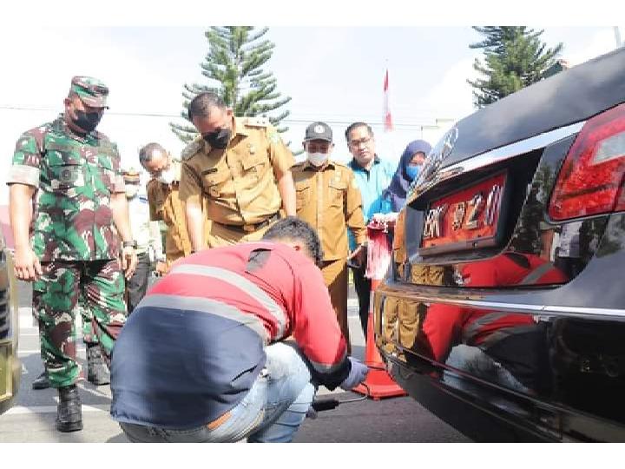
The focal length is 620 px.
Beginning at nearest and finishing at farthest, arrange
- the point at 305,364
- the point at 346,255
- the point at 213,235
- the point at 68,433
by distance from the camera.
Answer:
the point at 305,364 < the point at 68,433 < the point at 213,235 < the point at 346,255

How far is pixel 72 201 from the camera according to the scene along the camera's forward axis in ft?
10.3

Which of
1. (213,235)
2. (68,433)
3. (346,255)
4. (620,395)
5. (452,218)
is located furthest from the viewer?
(346,255)

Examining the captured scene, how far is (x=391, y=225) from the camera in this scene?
3592 mm

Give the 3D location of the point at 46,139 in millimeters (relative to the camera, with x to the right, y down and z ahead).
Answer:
(-1294, -462, 3039)

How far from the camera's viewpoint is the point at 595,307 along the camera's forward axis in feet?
3.59

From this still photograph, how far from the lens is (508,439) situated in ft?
4.25

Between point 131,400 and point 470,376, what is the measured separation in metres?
0.97

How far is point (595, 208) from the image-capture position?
1180mm

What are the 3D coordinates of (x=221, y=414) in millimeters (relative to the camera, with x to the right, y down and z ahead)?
(-260, 515, 1787)

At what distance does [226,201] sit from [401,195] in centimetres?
134

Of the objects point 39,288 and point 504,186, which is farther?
point 39,288

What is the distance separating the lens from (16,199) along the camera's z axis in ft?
9.56

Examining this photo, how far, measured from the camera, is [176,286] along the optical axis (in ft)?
6.06

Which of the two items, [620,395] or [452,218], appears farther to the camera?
[452,218]

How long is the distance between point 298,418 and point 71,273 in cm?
159

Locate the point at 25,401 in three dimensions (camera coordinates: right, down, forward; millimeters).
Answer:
(-1643, 957, 3578)

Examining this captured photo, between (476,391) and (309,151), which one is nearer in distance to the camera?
(476,391)

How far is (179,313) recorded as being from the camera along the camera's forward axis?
179 centimetres

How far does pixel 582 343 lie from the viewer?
1.10 metres

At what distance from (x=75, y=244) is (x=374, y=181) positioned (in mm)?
2440

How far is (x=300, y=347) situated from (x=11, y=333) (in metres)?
0.97

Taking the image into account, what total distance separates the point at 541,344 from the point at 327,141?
11.1 ft
